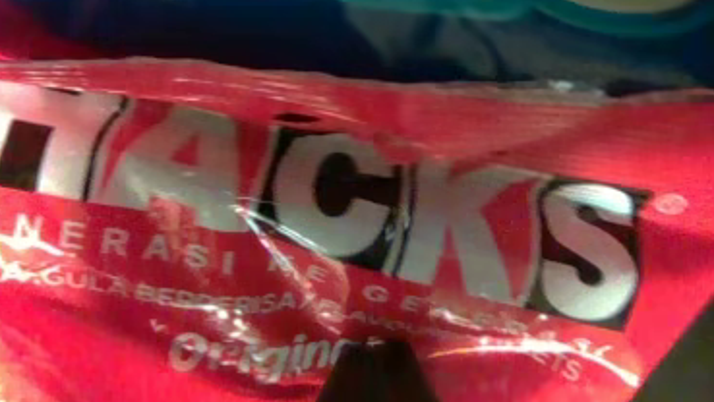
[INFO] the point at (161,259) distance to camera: 9.1 cm.
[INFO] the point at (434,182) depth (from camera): 9.3 cm.
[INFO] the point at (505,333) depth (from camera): 9.8 cm.
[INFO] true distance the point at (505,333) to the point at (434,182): 2.6 cm.
